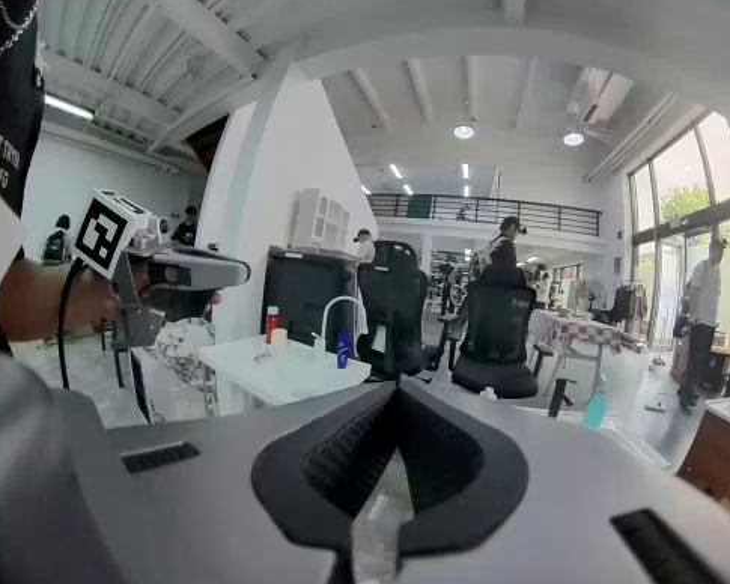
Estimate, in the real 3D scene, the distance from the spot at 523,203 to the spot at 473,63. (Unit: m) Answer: Close to 3.98 metres.
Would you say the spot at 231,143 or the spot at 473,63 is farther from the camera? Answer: My answer is the spot at 473,63.
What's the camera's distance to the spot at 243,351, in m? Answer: That's 1.15 metres.
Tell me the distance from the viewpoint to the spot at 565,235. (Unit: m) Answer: Approximately 4.68 metres.
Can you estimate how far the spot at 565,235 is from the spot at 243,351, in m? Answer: Just about 7.27 metres.
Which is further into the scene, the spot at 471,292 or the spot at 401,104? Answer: My answer is the spot at 401,104.
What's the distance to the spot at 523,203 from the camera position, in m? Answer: Around 5.26 metres.
